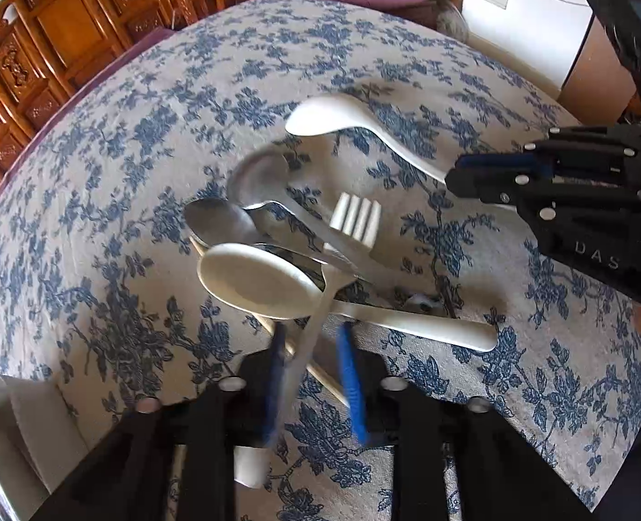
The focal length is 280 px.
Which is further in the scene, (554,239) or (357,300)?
(357,300)

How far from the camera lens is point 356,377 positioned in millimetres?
82

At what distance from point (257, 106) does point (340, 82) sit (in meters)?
0.075

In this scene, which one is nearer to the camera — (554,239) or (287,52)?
(554,239)

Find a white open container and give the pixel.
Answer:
[25,425]

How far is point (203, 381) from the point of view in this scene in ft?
0.425

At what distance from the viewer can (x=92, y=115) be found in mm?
252

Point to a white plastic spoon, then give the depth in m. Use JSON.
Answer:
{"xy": [259, 281], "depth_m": 0.131}

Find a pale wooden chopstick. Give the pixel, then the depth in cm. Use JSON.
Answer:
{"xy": [328, 384], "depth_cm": 12.6}

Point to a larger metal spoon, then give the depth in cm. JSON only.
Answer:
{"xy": [259, 176], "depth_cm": 16.3}

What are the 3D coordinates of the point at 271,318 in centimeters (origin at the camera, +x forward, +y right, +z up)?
(12.7, -2.2, -2.7)

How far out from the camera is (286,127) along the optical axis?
19.0cm

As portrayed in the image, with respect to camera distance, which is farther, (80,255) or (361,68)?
(361,68)

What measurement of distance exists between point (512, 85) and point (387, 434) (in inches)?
13.35

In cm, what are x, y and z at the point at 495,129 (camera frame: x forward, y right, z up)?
(18.2, 14.6, 10.8)

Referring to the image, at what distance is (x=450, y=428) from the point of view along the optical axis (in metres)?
0.062

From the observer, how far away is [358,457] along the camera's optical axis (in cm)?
11.1

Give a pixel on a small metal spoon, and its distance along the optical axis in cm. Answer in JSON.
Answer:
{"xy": [218, 222], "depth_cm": 14.5}

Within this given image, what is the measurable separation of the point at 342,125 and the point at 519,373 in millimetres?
181

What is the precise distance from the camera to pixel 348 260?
0.471ft

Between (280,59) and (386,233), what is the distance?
0.223 m

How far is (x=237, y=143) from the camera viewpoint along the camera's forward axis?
18.9 centimetres

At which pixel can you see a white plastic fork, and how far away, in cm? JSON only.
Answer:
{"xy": [355, 224], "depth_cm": 15.1}
